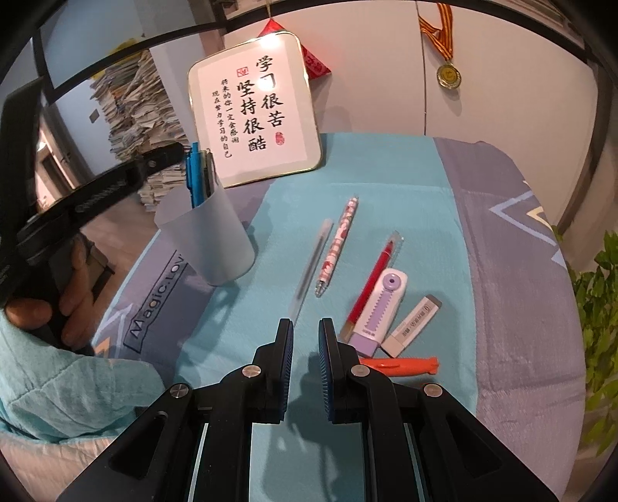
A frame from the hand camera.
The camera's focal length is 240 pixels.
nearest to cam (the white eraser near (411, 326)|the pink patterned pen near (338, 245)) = the white eraser
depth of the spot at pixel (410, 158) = 0.317 meters
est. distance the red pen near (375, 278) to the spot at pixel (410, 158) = 0.232 meters
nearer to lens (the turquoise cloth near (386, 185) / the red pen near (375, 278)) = the red pen
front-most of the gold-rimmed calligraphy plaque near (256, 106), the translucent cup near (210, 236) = the translucent cup
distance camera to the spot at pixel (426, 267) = 0.202 meters
